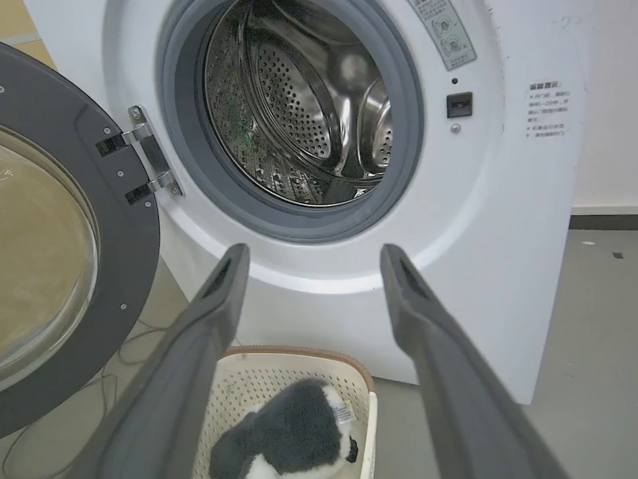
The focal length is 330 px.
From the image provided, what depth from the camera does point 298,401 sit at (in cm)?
49.6

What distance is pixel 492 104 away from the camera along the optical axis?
302mm

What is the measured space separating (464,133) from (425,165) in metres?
0.051

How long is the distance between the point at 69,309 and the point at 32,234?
4.18 inches

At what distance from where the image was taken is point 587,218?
0.811m

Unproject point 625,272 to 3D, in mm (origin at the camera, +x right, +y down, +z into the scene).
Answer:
(660, 72, 705)

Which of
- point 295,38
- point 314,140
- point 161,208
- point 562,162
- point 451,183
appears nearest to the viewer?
point 562,162

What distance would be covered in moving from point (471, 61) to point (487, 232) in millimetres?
174

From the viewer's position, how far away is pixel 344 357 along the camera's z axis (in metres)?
0.511

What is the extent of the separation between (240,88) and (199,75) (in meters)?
0.369

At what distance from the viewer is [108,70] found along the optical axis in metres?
0.422

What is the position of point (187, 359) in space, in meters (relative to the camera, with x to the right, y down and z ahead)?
(-0.028, 0.026, 0.070)

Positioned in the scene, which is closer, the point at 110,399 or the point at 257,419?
the point at 257,419

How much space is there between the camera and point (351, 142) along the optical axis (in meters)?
0.788

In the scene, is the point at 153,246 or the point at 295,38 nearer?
the point at 153,246

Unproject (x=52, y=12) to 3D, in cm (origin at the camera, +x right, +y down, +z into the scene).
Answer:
(-34.4, -29.3, 39.2)

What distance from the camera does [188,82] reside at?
43.2 cm

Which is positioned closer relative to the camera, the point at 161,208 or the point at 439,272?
the point at 439,272

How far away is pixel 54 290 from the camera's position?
0.405 m

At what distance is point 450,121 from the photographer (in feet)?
1.075

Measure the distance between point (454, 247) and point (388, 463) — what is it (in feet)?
1.212

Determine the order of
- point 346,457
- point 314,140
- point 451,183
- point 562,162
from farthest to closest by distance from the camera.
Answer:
point 314,140, point 346,457, point 451,183, point 562,162

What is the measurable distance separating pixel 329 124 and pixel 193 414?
77.8 cm
